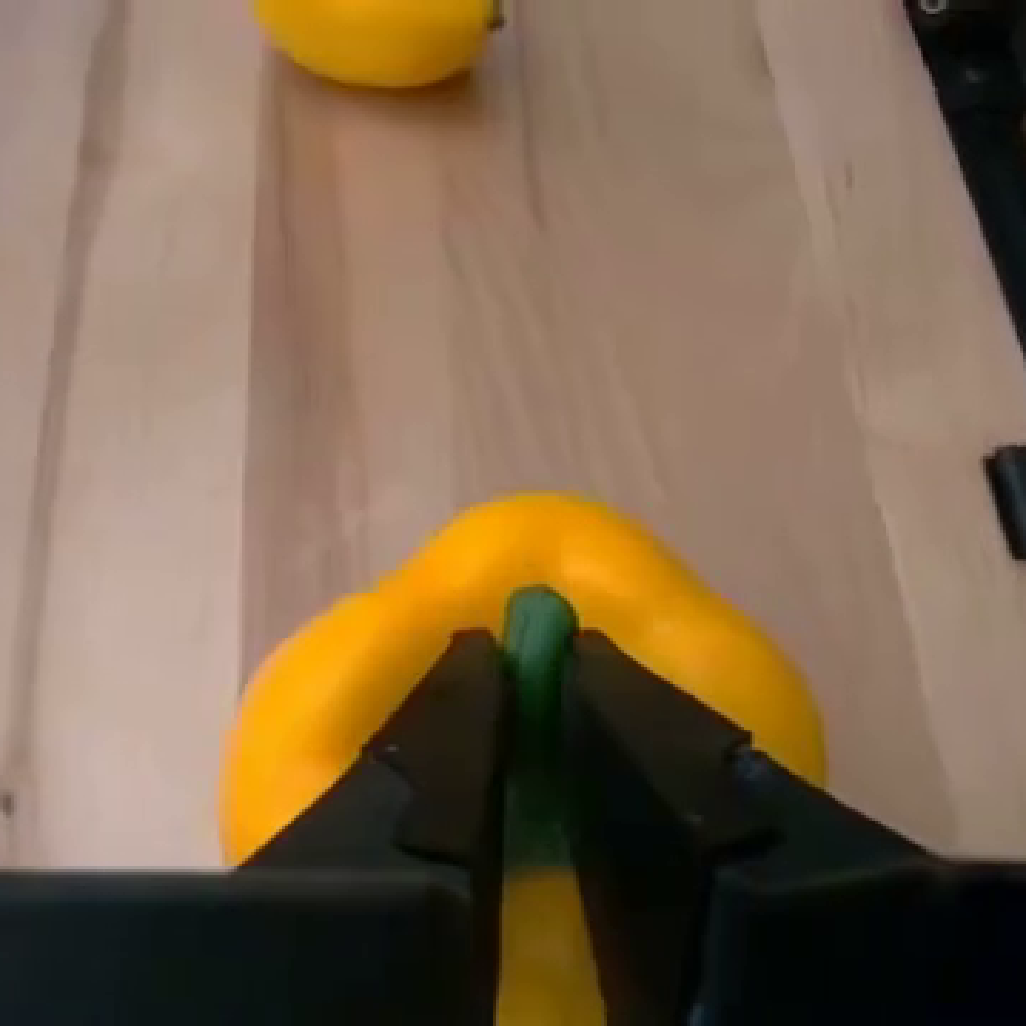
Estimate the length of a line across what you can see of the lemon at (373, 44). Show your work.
Actual size ~ 5.3 cm
Edges: (275, 44), (483, 44)
Size in the image = 483 - 275 = 208 px
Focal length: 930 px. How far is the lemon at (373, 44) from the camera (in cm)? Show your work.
Distance from the camera = focal length * actual size / size in the image = 930 * 5.3 / 208 = 23.7 cm
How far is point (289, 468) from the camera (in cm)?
21.0
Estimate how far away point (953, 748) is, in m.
0.188
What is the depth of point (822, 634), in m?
0.197
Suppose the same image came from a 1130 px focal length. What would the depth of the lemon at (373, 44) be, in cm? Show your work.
Distance from the camera = focal length * actual size / size in the image = 1130 * 5.3 / 208 = 28.8 cm
